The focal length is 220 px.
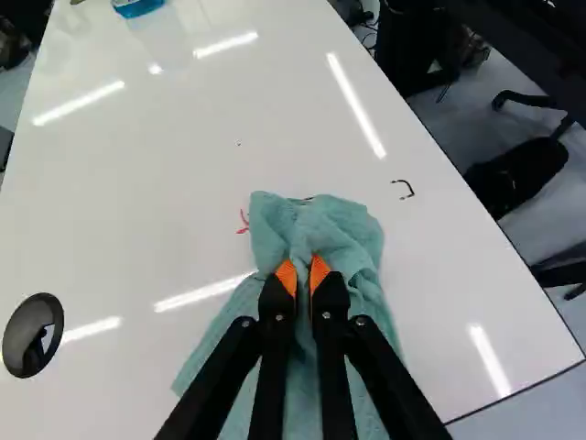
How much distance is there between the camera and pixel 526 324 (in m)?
0.178

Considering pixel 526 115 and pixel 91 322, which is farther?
pixel 526 115

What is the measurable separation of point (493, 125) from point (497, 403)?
4.832 feet

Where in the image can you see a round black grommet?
(33,335)

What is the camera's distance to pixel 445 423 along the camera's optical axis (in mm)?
162

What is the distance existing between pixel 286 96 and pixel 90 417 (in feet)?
1.365

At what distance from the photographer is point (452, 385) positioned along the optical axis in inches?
6.72

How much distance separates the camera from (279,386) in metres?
0.091

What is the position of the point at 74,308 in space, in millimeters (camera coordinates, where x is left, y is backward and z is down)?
(249, -232, 87)

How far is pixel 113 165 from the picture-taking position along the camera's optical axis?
0.296 metres

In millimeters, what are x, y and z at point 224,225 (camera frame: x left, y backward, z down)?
(86, -245, -4)

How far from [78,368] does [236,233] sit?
206 mm

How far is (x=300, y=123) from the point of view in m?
0.284

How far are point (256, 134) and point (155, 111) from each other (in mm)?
174

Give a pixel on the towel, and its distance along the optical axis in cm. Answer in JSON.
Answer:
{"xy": [334, 225], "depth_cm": 18.9}

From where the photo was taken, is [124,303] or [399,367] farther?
[124,303]

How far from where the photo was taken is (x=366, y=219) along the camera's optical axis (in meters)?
0.209

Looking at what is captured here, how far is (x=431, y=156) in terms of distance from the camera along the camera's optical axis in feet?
0.803

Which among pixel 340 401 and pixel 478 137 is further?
pixel 478 137
